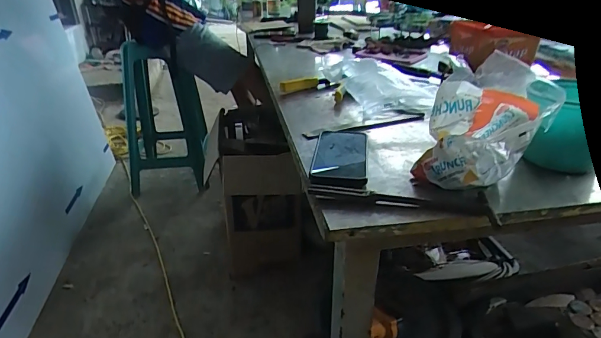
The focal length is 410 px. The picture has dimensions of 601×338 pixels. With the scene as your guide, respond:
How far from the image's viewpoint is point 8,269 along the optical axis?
1455 mm

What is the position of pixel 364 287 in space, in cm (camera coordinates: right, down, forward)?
(9.1, 16.8, 57.5)

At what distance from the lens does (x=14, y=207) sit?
157.2 centimetres

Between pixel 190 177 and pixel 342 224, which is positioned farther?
pixel 190 177

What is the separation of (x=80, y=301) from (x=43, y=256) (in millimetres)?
357

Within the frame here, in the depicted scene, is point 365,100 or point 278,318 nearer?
point 365,100

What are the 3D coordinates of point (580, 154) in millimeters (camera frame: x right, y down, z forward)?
(404, -21, 585)

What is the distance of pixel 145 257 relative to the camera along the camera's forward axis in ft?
5.126

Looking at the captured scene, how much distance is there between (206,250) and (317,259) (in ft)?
1.638

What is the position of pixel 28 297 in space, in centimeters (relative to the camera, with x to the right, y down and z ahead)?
(-98.8, 46.7, 147.0)

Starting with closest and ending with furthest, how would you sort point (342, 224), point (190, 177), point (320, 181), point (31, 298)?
point (342, 224)
point (320, 181)
point (31, 298)
point (190, 177)

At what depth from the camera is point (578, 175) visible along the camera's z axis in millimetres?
596

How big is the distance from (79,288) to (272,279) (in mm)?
671

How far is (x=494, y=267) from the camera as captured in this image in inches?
48.15

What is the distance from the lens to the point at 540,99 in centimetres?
50.9

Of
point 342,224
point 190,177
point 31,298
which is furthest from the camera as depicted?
point 190,177

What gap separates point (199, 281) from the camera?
1449mm

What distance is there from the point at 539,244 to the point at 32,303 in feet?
6.645

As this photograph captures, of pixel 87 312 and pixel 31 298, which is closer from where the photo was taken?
pixel 87 312

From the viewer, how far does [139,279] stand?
58.48 inches

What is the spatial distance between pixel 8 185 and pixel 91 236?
1.171ft

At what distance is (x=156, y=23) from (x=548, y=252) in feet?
6.212

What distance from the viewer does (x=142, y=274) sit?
58.88 inches
